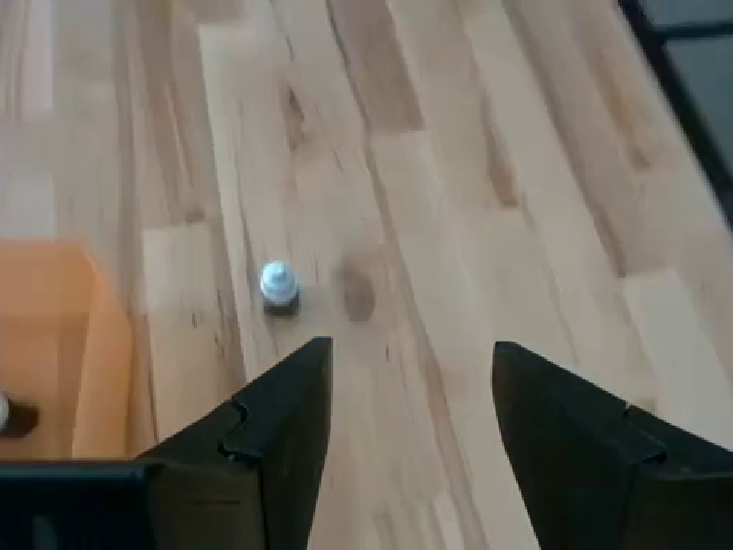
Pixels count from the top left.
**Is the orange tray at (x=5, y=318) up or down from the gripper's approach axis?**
Go down.

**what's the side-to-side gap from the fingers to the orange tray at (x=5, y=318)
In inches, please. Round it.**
From here, 8 inches left.

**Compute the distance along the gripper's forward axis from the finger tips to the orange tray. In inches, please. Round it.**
5 inches.

